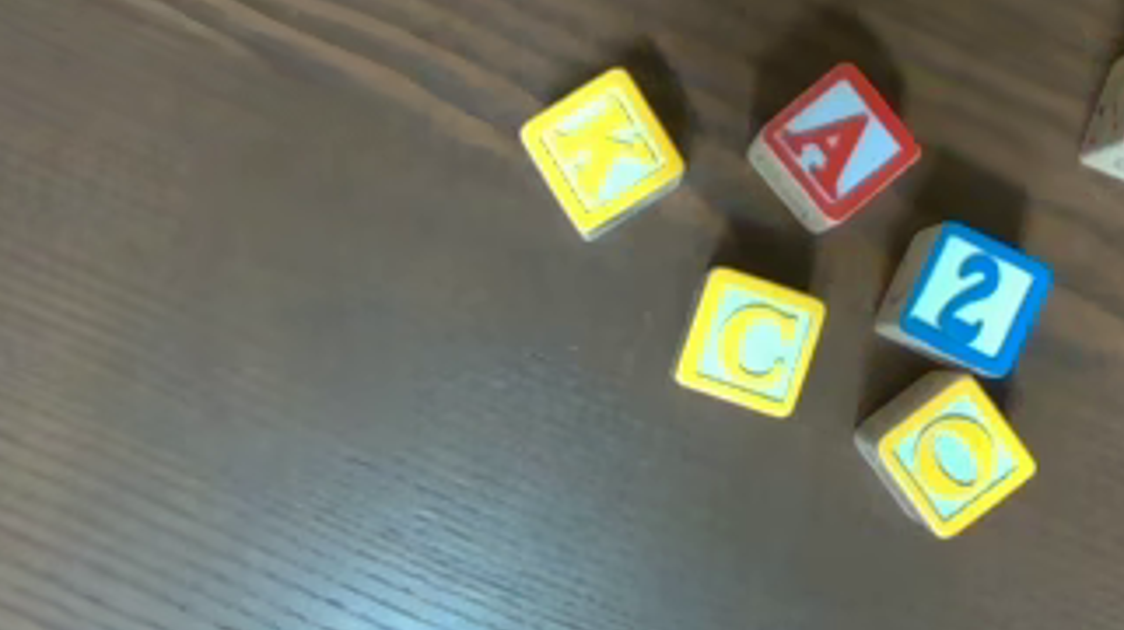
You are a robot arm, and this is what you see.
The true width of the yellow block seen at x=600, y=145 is 2.9 cm.
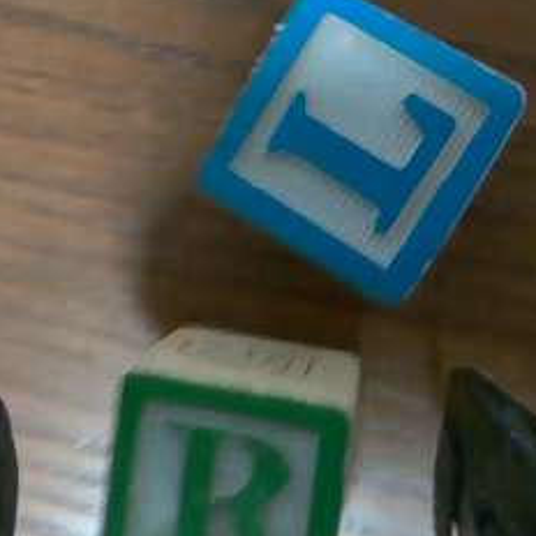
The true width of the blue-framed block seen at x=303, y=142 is 3.1 cm.
